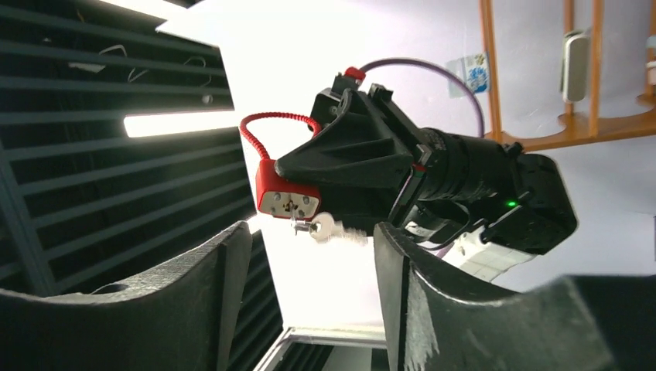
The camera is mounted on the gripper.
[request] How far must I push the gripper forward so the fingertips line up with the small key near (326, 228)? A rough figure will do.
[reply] 0.03 meters from the fingertips.
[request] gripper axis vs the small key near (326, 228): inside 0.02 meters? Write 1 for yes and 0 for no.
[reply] 0
